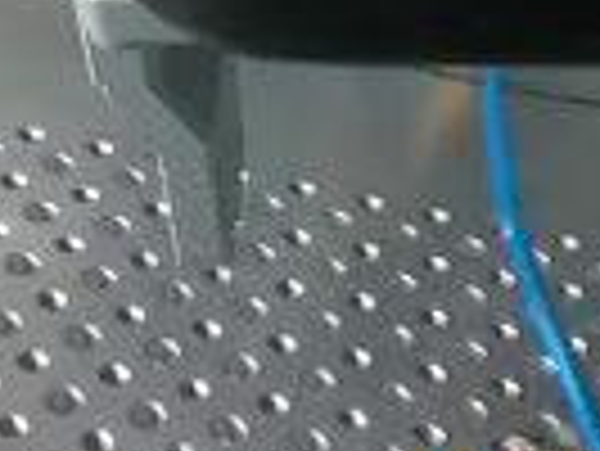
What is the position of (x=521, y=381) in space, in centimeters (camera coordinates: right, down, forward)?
(5.9, 4.2, 36.5)

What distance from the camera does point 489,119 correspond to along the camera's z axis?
43.7 centimetres

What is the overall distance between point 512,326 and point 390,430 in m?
0.055

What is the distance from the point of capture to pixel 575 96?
1.500 feet

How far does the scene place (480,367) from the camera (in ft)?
1.199

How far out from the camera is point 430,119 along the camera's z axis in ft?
1.430

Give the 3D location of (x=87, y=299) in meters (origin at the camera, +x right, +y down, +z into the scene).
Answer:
(-0.055, 0.019, 0.358)

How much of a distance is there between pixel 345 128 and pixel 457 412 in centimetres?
10.9

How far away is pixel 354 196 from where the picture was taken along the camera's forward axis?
40.3 cm

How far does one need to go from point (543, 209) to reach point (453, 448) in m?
0.099

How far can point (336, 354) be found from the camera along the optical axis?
360mm

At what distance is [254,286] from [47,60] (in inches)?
4.16

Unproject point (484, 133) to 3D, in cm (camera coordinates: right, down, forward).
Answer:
(5.9, -3.0, 43.6)

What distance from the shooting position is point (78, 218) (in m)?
0.378

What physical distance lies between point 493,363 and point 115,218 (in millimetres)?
111

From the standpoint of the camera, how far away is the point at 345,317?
0.369 metres

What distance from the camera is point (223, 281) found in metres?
0.372
